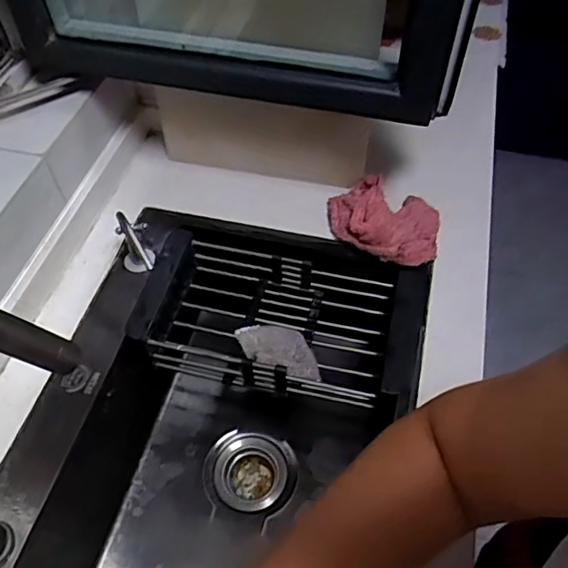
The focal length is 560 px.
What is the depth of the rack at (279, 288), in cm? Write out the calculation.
Endpoints: (141, 293), (420, 344)
Actual span ≈ 40.2 cm
Span in the image = sqrt((420 - 141)^2 + (344 - 293)^2) = 284 px
Distance from the camera = focal length * actual span / span in the image = 560 * 40.2 / 284 = 79.3 cm
